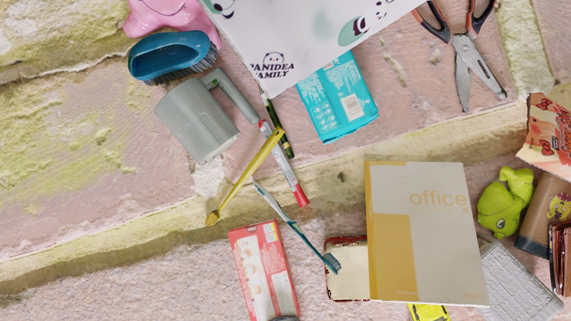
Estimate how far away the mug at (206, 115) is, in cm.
60.6
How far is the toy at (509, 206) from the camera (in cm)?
58.7
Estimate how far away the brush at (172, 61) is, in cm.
59.0
